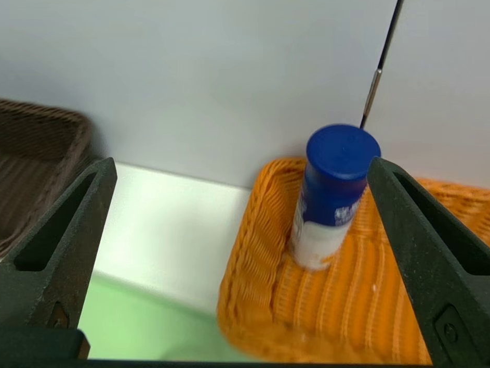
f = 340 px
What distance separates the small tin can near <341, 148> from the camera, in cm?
24.6 centimeters
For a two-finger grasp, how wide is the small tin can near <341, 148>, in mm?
46 millimeters
